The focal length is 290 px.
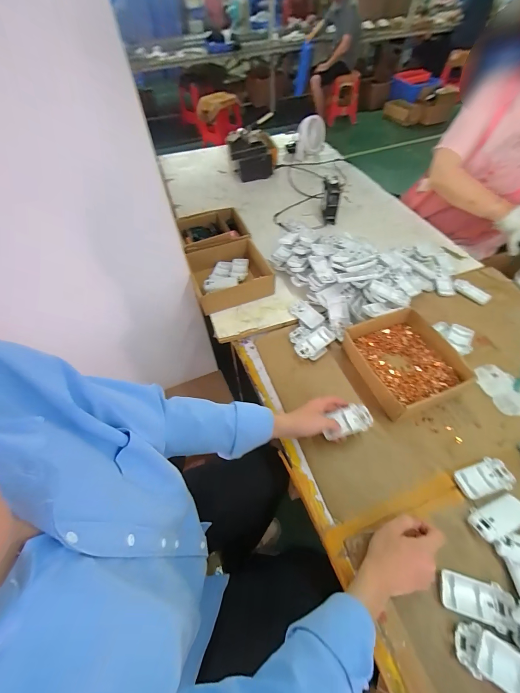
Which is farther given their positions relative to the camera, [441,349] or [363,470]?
[441,349]

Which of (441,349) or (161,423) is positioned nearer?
(161,423)

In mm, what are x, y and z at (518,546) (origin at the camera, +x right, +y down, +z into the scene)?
(386, 298, 431)

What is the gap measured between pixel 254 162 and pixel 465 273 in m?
0.848

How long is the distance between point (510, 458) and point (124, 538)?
0.637 meters

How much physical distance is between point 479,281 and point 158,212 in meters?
0.868

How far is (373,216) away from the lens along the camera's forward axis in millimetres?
967

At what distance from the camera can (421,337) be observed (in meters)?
0.658

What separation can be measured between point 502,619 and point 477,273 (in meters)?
0.785

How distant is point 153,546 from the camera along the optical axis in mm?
332

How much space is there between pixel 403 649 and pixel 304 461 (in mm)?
272

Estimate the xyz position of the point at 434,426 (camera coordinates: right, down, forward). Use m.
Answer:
(0.343, 0.158, 0.566)

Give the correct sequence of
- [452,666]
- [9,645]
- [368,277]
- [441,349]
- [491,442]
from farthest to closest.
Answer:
1. [368,277]
2. [441,349]
3. [491,442]
4. [452,666]
5. [9,645]

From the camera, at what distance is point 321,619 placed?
35.5 centimetres

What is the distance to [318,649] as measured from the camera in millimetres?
322

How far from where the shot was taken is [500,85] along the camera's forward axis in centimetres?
81.3

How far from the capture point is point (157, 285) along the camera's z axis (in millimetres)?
707

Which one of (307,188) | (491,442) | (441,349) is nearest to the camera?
(491,442)

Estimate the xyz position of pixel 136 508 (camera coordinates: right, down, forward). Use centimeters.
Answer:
(-13.6, 17.8, 31.8)

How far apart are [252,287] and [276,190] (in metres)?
0.587

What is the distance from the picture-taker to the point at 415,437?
1.828 feet

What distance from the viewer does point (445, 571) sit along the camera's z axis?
43.1 centimetres

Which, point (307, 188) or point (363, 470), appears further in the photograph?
point (307, 188)
